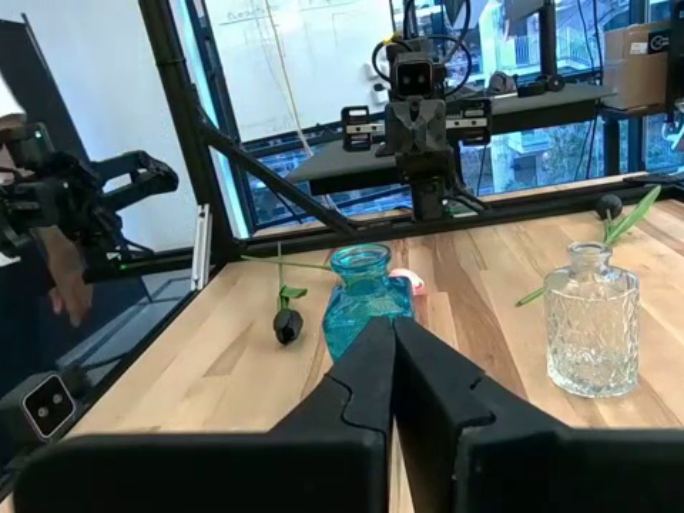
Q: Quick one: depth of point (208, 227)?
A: Approximately 774mm.
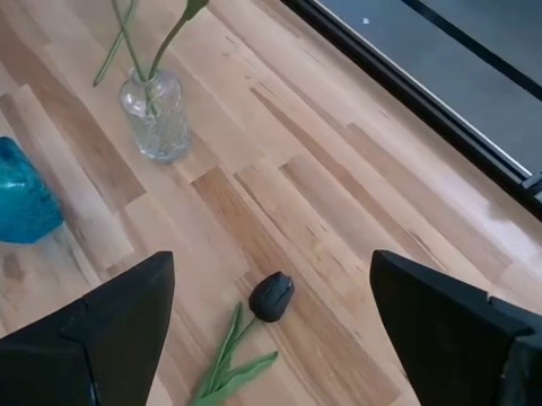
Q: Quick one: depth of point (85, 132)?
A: Approximately 425mm.
